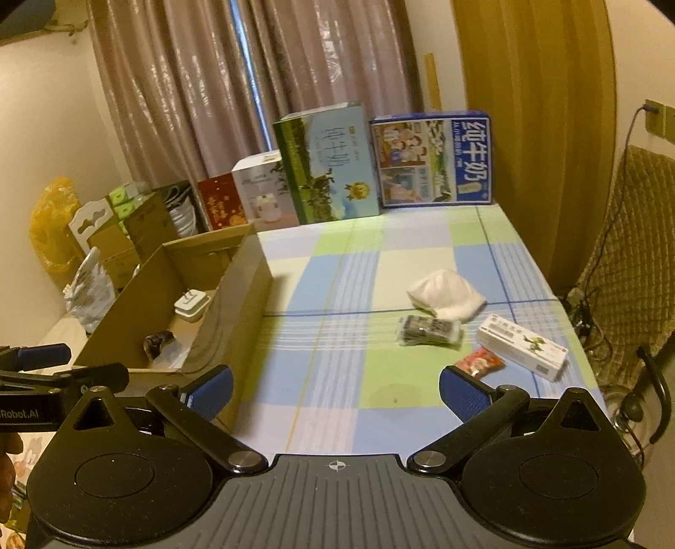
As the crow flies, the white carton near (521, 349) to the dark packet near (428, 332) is 12.9 centimetres.
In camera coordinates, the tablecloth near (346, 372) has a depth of 41.4 centimetres.
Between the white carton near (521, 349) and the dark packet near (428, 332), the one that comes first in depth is the white carton.
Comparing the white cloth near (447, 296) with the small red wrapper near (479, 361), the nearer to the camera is the small red wrapper.
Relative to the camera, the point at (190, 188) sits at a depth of 164.2 centimetres.
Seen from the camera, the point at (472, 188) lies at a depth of 68.9 centimetres.
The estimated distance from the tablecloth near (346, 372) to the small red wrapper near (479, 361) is 17.5 centimetres.
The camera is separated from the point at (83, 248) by 117.9 centimetres.
